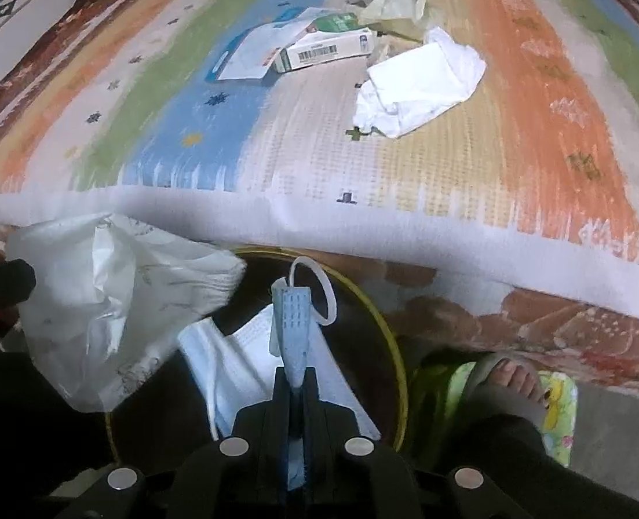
The blue face mask @ [295, 326] lies at roughly 12cm from the camera.
Of the two, the bin @ [389, 345] and the surface at [83, 141], the farther is the surface at [83, 141].
Of the surface at [306, 147] and the surface at [353, 493], the shallower in depth is the surface at [353, 493].
Comparing how far the surface at [346, 455] and the surface at [224, 82] are from the camera, the farther is the surface at [224, 82].
The estimated depth of the surface at [28, 393] from the camera is 22cm.
The distance separating the blue face mask @ [295, 326] and the surface at [83, 141] is roughly 38cm.
The vector from the bin @ [389, 345] to the surface at [224, 82] has a length of 30cm.
